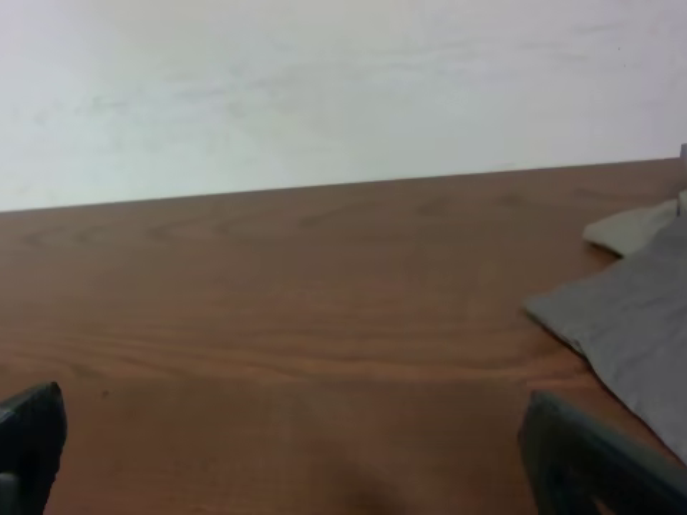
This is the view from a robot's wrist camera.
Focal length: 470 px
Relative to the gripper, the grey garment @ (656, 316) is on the right.
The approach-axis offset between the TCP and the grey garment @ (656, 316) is 19.7 centimetres.
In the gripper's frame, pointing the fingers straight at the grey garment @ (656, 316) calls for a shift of 24.5 centimetres right and 9.7 centimetres down.
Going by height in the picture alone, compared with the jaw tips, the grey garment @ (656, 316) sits higher.
